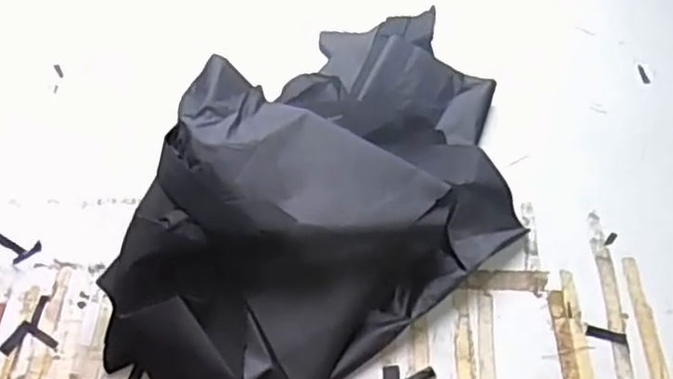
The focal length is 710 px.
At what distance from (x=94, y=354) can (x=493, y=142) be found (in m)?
0.314

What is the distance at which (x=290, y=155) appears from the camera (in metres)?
0.452

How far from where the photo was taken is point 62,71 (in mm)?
590

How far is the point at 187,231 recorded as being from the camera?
1.387 ft

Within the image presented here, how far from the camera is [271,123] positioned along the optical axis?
46.3 cm

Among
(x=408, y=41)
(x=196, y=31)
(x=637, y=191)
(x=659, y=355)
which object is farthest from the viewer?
(x=196, y=31)

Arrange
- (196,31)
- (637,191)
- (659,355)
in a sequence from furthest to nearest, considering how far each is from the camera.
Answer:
1. (196,31)
2. (637,191)
3. (659,355)

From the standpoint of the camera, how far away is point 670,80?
55.3cm

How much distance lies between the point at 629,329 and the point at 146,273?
30.1cm

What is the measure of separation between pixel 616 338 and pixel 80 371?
1.096 ft

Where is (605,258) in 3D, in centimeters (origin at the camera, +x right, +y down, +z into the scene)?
(17.8, 4.6, 47.1)

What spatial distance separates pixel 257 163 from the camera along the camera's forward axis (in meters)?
0.443

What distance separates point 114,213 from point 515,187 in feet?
0.944

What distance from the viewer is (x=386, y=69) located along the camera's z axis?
0.532m

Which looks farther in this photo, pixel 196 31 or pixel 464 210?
pixel 196 31

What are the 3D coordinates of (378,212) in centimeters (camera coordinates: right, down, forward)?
(2.6, 1.4, 44.2)

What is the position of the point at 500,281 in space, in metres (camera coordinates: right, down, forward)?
(0.108, 0.060, 0.464)

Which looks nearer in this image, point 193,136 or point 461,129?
point 193,136

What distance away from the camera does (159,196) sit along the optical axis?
1.463 feet

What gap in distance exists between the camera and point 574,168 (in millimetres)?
512

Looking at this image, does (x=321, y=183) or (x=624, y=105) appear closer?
(x=321, y=183)

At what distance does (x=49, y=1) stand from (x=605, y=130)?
48.8 cm

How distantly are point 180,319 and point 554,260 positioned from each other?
0.245 metres
